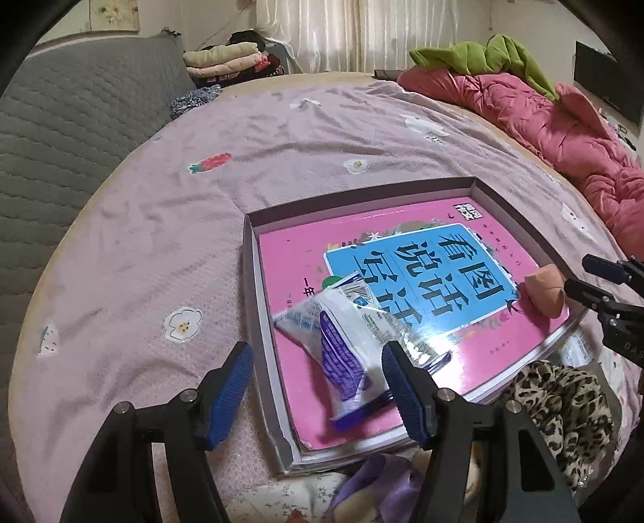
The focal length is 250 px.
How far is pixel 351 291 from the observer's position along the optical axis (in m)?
0.160

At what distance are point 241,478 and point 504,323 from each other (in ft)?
0.748

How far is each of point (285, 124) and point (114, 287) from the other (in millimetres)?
417

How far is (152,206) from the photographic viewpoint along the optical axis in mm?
291

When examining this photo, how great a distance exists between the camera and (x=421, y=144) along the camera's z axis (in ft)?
1.161

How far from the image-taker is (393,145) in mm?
351

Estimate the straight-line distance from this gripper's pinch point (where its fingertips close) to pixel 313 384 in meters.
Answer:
0.039

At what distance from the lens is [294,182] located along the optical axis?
30.2cm

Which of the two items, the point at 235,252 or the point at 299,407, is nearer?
the point at 299,407

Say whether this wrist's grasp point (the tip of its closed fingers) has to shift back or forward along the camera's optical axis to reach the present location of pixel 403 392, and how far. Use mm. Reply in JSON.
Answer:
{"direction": "back", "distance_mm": 48}

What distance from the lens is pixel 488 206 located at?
0.835 ft

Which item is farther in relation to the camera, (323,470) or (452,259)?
(452,259)

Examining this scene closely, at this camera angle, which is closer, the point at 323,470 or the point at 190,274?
the point at 323,470

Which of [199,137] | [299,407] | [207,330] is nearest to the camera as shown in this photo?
[299,407]

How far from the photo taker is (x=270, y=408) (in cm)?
12.3

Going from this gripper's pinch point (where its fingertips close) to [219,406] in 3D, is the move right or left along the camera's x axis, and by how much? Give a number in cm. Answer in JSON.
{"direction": "left", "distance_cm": 3.3}

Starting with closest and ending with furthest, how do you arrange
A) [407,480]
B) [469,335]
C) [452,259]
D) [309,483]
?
[407,480]
[309,483]
[469,335]
[452,259]

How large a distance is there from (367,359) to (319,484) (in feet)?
0.255

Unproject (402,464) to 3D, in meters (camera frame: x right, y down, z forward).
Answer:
(0.040, 0.087, 0.089)

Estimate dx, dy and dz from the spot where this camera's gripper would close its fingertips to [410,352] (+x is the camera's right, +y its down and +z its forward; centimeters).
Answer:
(5.2, 0.6, 0.0)

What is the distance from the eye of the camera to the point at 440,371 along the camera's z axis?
0.489ft

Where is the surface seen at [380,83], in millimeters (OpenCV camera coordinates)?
(217, -697, 644)

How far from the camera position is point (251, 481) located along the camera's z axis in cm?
11.0

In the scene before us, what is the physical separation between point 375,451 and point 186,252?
24.4cm

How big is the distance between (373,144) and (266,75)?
58.11 inches

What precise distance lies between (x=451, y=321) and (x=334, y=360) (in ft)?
0.334

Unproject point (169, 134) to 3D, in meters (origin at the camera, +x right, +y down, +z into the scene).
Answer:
(-0.396, -0.389, 0.477)
